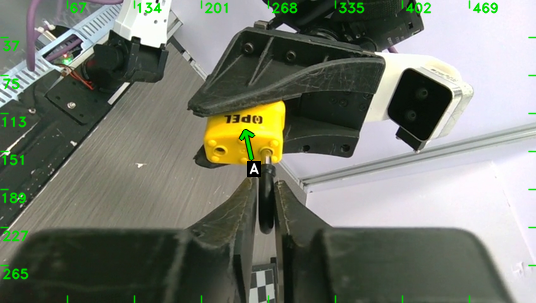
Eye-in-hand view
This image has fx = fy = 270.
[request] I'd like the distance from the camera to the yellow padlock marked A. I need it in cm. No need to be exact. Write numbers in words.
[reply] fifteen centimetres
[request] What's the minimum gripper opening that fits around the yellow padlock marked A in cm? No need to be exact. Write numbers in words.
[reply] four centimetres
